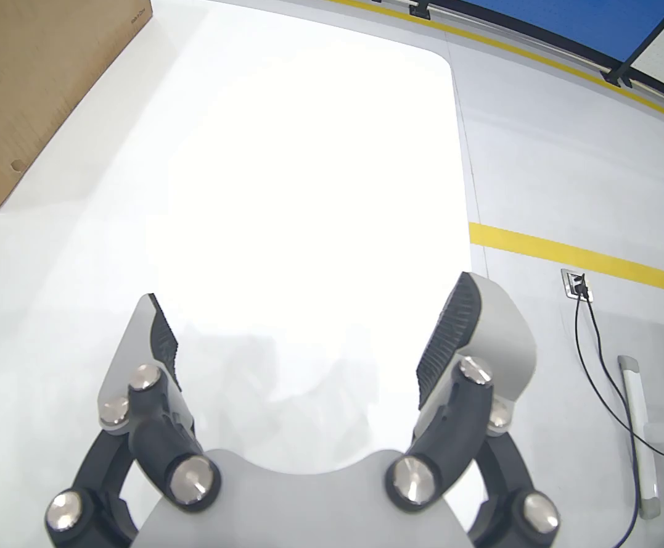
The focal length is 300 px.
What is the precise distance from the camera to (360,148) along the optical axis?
0.974 ft

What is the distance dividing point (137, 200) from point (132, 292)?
0.270ft

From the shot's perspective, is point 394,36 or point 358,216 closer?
point 358,216

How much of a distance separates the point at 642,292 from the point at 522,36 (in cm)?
197.0

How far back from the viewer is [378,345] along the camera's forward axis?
0.21 metres

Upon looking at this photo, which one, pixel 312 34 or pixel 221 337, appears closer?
pixel 221 337

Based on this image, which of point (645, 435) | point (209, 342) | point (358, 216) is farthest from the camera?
point (645, 435)

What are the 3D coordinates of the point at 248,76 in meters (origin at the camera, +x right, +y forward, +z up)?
(-0.093, 0.316, 0.217)

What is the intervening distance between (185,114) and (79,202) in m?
0.13

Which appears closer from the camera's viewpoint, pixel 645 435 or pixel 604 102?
pixel 645 435

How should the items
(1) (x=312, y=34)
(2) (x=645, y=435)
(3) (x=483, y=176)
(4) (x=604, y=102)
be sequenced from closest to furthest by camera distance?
1. (1) (x=312, y=34)
2. (2) (x=645, y=435)
3. (3) (x=483, y=176)
4. (4) (x=604, y=102)

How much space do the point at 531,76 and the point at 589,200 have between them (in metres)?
0.98

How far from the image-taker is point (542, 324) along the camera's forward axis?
3.417ft

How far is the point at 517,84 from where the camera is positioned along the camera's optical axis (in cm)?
170.3

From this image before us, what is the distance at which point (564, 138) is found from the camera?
61.28 inches

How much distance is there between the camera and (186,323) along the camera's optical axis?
0.661ft

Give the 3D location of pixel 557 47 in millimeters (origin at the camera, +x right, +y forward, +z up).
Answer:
(1644, 2021, 1638)

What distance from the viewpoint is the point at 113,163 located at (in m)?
0.24

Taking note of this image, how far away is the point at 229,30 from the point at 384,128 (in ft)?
0.77

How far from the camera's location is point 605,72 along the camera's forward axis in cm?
204.9

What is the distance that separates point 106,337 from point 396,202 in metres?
0.25

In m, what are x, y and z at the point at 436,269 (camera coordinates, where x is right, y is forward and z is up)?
(0.086, 0.250, 0.001)

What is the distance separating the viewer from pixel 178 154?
261 millimetres
